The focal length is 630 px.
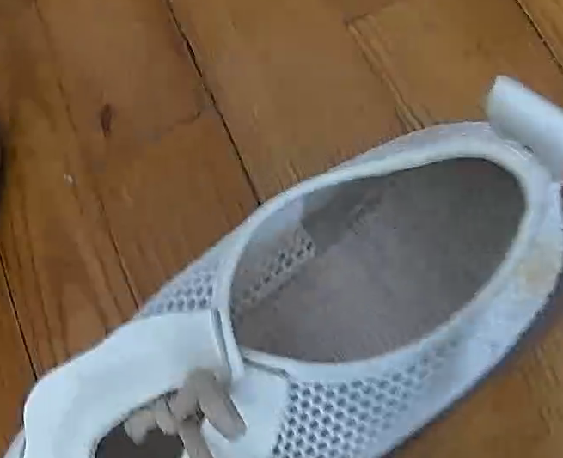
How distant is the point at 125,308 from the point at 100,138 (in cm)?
9.0

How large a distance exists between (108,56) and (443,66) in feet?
0.571

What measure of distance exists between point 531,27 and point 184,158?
171 millimetres

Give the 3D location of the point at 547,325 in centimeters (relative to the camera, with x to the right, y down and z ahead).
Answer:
(10.5, 3.5, 23.4)

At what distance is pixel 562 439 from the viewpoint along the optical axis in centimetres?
22.3

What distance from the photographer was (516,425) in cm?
23.0

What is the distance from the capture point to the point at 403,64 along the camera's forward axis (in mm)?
275

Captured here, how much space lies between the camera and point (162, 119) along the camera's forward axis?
0.308 m

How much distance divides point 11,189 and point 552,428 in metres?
0.295

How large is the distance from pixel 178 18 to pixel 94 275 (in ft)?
0.455

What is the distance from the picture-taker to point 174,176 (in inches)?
11.78

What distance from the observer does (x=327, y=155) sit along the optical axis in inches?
10.91

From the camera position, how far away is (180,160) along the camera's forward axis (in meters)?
0.299

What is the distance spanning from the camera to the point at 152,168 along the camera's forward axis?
30.4 centimetres

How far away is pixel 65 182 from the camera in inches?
12.57

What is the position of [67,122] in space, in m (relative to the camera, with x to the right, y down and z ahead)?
(-0.114, -0.060, 0.327)

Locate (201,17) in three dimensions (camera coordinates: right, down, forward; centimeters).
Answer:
(-4.0, -11.0, 31.4)

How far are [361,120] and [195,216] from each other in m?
0.086
